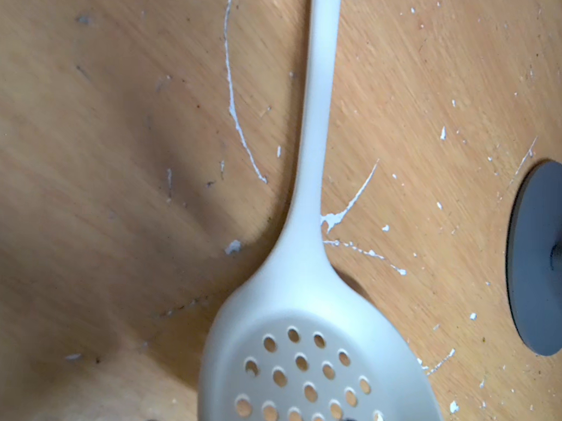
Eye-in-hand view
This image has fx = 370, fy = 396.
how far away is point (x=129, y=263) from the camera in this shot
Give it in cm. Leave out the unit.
11.1
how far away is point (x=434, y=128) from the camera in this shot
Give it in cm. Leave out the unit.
21.6
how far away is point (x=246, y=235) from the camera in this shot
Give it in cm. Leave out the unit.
13.9
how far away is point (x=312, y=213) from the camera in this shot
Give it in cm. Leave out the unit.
14.7
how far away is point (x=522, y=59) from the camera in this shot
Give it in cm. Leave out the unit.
28.2
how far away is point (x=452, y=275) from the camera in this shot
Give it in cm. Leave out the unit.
22.5
